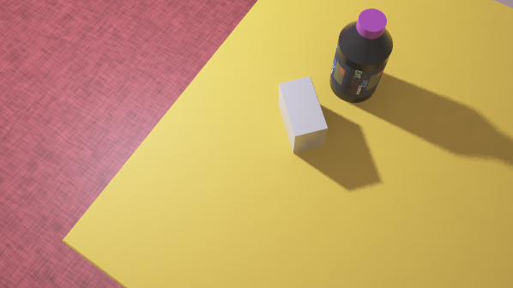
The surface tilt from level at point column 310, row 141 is 90 degrees.
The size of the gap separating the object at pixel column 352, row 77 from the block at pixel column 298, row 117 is 34 millimetres.
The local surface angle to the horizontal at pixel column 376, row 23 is 0 degrees.
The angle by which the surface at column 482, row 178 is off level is 0 degrees.
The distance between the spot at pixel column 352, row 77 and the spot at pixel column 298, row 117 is 80 millimetres.
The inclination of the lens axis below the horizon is 69 degrees.
